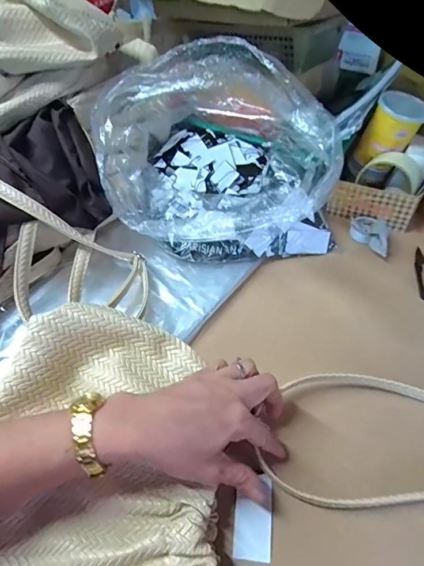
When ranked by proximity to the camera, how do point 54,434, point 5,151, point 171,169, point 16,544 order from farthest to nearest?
1. point 171,169
2. point 5,151
3. point 16,544
4. point 54,434

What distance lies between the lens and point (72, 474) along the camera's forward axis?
0.266m

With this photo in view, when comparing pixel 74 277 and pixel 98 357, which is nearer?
pixel 98 357

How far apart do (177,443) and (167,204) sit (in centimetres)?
33.9

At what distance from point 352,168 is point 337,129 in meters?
0.238

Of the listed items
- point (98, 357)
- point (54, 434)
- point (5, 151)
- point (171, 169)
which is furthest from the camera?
point (171, 169)

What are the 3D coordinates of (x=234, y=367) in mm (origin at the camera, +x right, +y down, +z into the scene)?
(21, 77, 329)

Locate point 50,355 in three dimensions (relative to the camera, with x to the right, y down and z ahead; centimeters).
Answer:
(-15.8, 7.1, 35.4)

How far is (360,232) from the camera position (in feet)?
1.678

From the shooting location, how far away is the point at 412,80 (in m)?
0.627

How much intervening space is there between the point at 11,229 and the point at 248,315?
312 millimetres

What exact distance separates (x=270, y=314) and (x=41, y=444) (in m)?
0.296

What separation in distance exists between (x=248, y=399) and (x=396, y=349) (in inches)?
8.89

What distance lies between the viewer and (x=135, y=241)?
54.6 cm

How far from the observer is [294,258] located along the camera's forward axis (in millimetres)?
509

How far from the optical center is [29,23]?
465 mm

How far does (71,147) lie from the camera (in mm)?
452

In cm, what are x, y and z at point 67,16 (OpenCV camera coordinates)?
(-17.0, -31.3, 42.5)

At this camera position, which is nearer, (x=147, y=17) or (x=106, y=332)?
(x=106, y=332)

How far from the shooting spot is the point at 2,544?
0.974ft

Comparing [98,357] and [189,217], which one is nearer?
[98,357]

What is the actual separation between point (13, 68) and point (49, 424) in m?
0.432

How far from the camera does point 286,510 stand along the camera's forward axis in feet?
1.099
